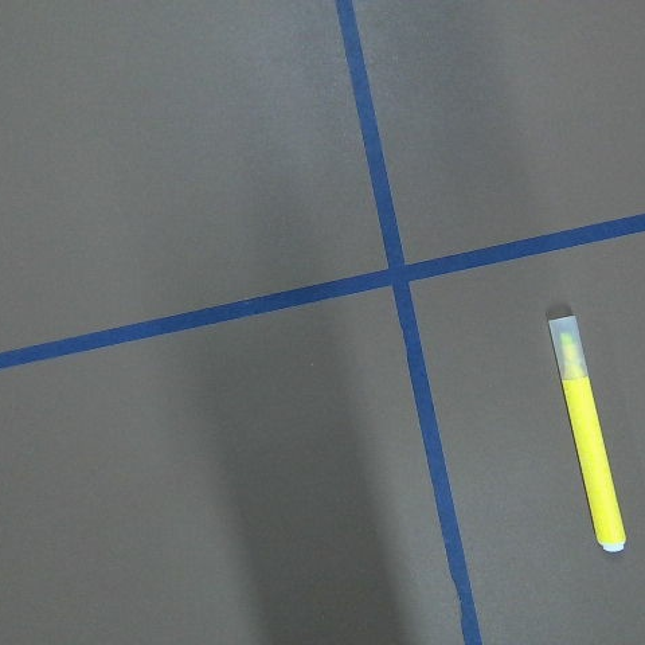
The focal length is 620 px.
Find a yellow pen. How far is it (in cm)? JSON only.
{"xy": [563, 328], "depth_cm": 35.6}
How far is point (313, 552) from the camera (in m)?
0.372
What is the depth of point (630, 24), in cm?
36.3
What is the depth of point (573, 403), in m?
0.353
